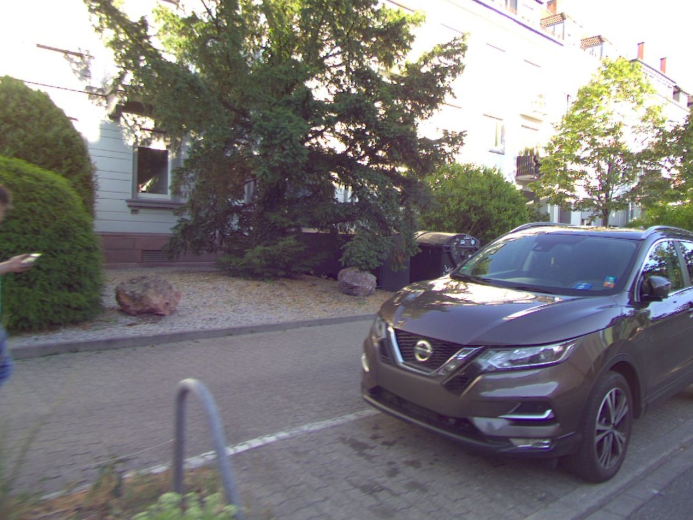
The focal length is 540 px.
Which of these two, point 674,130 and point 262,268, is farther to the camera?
point 674,130

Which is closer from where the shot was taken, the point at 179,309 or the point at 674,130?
the point at 179,309

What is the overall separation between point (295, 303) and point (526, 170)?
61.4ft

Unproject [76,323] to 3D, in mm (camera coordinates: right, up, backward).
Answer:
(-3429, -775, -6816)

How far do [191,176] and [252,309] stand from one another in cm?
261

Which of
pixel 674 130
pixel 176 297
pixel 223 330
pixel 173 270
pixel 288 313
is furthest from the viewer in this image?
pixel 674 130

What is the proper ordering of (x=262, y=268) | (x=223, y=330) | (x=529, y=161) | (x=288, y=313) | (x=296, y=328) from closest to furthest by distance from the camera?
(x=223, y=330)
(x=296, y=328)
(x=288, y=313)
(x=262, y=268)
(x=529, y=161)

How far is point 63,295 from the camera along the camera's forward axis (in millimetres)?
6503

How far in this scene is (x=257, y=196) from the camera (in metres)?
11.3

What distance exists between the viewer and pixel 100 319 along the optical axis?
719 cm

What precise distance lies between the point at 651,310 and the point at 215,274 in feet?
29.2

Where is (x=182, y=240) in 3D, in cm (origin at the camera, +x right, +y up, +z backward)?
(-393, 46, -1286)

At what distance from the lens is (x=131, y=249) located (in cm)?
1361

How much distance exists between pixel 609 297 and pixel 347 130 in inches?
280

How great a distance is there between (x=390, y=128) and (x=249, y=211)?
462 centimetres

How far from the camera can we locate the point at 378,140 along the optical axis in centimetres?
1004

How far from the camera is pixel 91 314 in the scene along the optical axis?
725 centimetres

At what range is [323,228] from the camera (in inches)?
502

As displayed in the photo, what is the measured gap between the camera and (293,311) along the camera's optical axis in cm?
870

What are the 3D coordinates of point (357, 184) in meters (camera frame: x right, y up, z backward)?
(0.21, 1.39, -10.43)

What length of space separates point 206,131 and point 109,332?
348 centimetres

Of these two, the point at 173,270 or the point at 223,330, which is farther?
the point at 173,270

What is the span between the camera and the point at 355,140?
9608 millimetres
